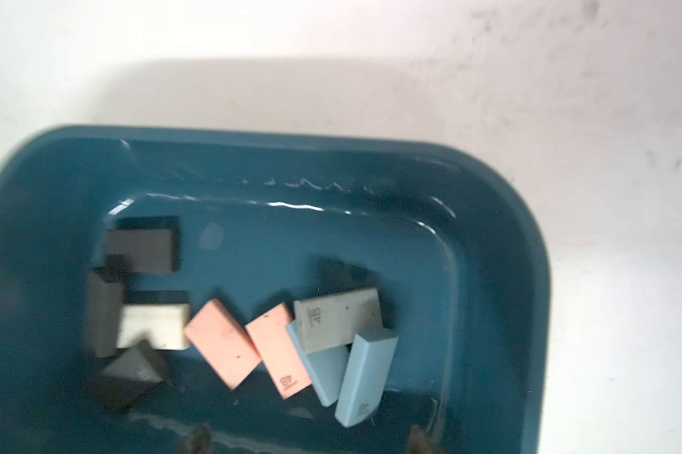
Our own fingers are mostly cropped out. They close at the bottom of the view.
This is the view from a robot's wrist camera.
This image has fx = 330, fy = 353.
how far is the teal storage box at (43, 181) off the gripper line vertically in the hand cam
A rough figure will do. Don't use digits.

Up: two inches

